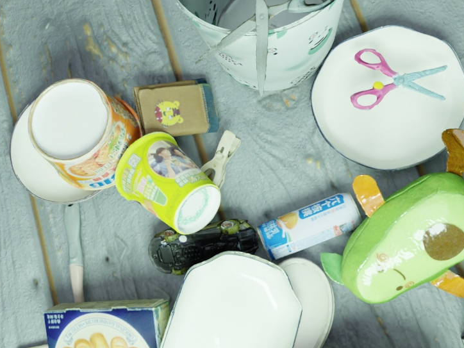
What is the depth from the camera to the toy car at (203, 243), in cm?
83.5
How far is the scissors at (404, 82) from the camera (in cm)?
79.1
